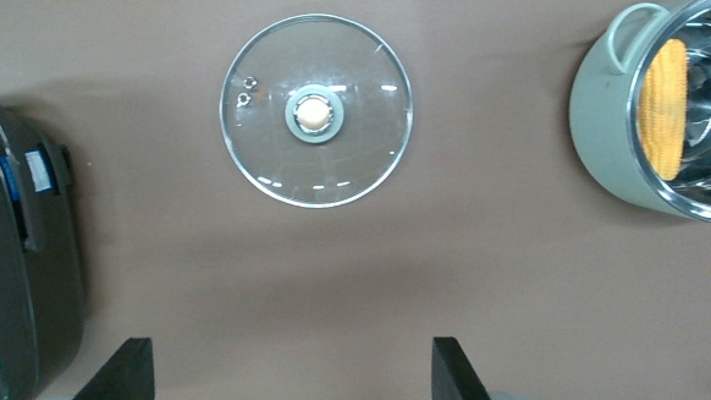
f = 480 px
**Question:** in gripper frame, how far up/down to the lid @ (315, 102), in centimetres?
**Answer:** up: 10.6

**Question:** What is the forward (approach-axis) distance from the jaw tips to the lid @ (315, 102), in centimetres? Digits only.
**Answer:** 39.9

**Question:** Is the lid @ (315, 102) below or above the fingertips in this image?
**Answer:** above

